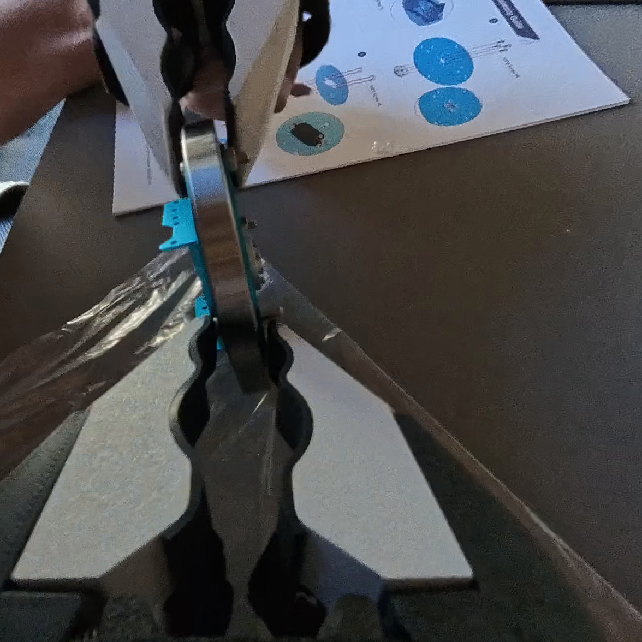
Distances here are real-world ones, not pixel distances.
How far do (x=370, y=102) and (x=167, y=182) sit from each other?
13.3cm

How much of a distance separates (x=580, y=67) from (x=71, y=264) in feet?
1.021

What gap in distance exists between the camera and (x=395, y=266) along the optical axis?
0.224m

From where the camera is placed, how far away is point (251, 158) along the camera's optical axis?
0.497 feet

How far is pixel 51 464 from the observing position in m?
0.072

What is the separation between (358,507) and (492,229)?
0.630ft

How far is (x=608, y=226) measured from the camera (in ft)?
0.768

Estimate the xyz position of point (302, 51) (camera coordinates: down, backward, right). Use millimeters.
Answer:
(-109, -198, -11)

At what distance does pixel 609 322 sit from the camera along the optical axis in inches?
8.05

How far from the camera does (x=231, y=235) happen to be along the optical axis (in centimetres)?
12.3

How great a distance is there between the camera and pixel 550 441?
0.576ft

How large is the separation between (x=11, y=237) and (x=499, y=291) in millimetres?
265

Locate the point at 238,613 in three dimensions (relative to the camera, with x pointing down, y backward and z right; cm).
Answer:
(10.1, -13.8, -2.9)

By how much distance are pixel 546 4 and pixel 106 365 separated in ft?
1.182

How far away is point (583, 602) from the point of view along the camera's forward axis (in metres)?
0.138

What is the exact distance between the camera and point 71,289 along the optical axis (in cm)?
21.9

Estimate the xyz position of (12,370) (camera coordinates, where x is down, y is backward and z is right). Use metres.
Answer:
(0.024, -0.191, -0.152)
